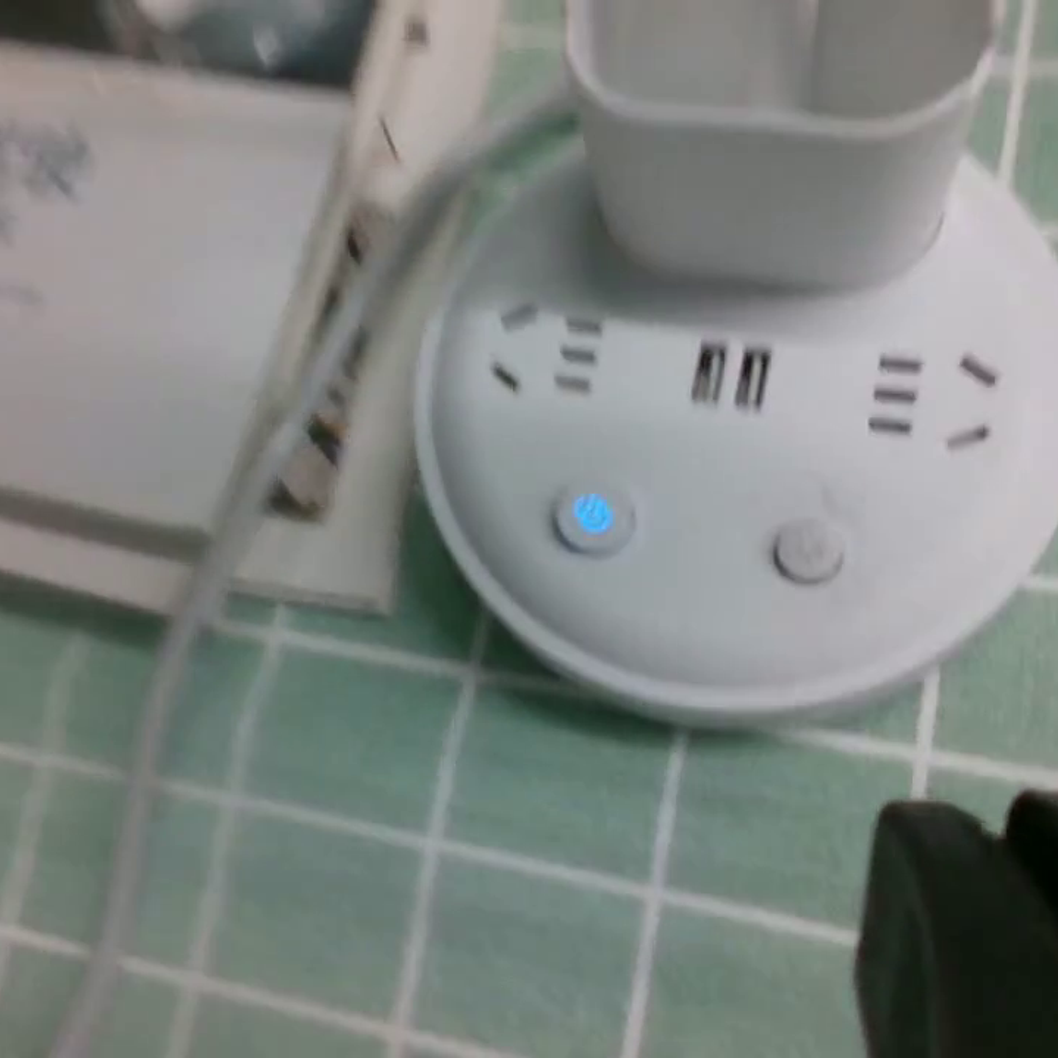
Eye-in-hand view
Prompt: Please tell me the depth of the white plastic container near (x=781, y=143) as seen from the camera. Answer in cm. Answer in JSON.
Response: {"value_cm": 22.2}

